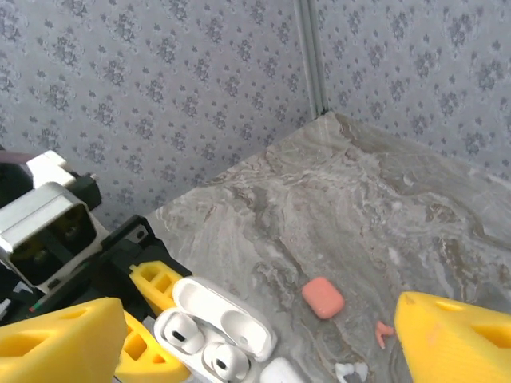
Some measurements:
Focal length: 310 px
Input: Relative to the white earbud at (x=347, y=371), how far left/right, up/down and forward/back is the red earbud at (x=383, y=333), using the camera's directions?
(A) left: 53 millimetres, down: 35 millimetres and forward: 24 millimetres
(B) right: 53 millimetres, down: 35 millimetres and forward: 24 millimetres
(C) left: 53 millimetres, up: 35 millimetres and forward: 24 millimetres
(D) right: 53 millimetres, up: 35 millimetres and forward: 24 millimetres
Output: (D) right: 53 millimetres, up: 35 millimetres and forward: 24 millimetres
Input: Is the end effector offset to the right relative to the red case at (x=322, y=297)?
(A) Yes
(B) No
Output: (B) No
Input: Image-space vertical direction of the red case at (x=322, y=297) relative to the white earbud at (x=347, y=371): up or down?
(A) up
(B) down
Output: (A) up
